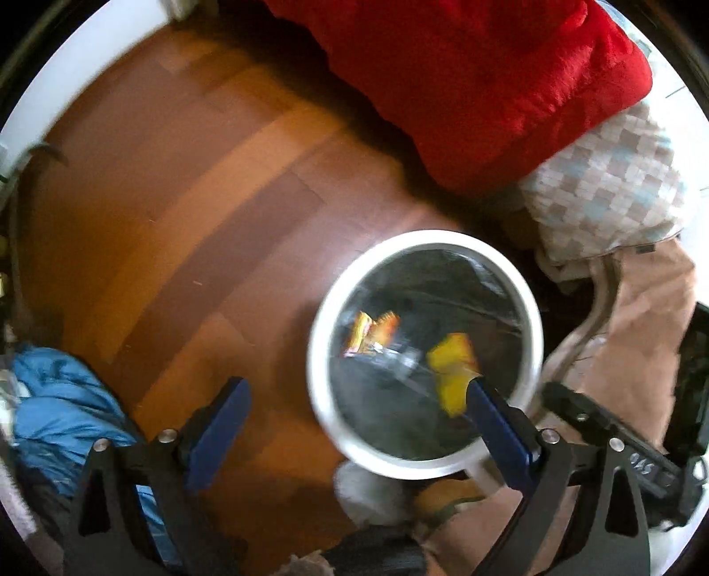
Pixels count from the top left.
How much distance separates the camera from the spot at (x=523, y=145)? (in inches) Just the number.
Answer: 12
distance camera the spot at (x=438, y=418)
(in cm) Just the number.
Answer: 33
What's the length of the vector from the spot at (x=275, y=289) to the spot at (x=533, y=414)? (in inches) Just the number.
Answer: 20
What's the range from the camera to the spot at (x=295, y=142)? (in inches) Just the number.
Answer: 20
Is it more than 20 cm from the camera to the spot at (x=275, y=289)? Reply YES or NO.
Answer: YES
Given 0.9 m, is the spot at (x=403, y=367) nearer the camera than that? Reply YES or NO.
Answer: YES
